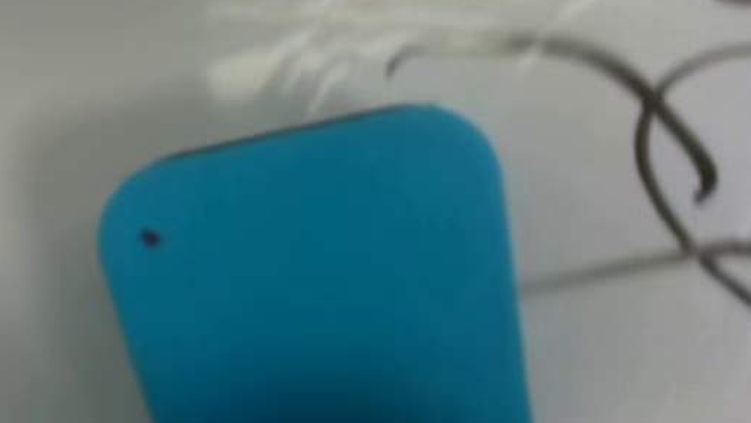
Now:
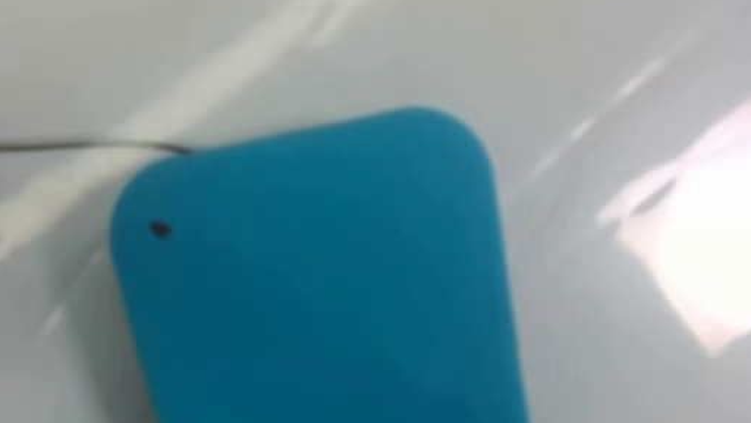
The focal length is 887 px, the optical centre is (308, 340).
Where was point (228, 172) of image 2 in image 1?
moved
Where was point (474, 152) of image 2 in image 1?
moved
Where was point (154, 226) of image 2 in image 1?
moved
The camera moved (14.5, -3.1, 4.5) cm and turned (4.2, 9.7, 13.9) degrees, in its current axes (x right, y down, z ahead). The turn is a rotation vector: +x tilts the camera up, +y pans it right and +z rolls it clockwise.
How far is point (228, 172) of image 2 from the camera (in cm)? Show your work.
Same point in image 1: it moved, so can't triangulate
Depth by eye ≈ 11.4 cm
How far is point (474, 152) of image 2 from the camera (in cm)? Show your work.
Same point in image 1: it moved, so can't triangulate
Depth by eye ≈ 11.6 cm
